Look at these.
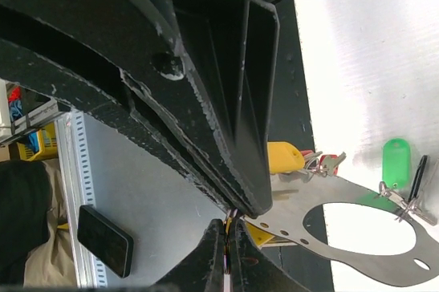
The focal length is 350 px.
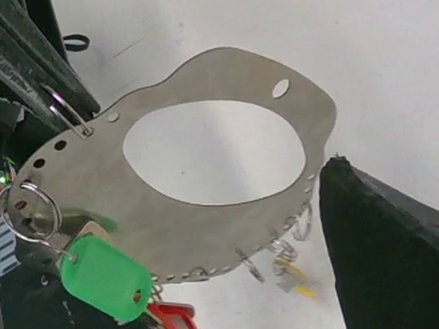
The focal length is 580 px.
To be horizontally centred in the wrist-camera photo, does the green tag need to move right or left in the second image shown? right
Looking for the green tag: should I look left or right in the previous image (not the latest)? right
